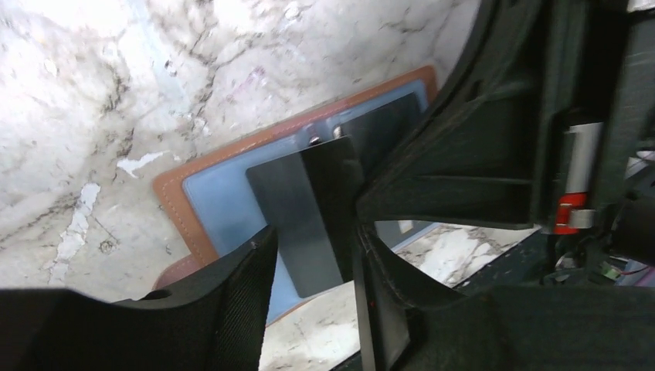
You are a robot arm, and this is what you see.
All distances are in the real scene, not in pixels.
Tell me how far it is between point (194, 171) and point (41, 68). Answer: About 2.6 in.
What's the depth to point (194, 171)? Answer: About 6.1 in.
Of the two, point (348, 141) and point (124, 105), which one is farther back? Answer: Point (348, 141).
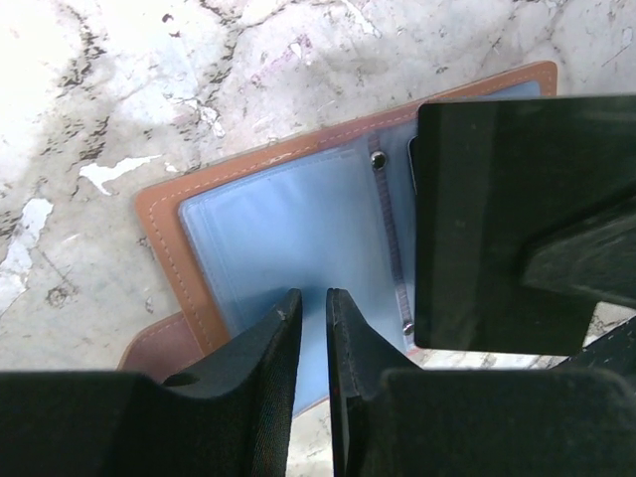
Tell me how far it is between point (446, 253) and point (153, 372). Answer: About 4.0 in.
What's the depth to point (615, 322)? Answer: About 9.8 in.
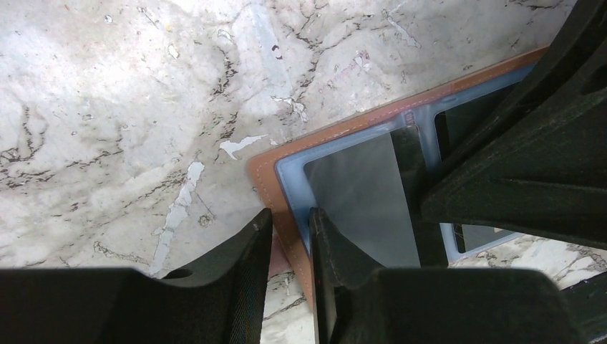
Tell me how far it is between point (343, 136) and point (472, 18). Answer: About 3.1 in.
What's the depth to point (36, 85)? Answer: About 4.5 in.
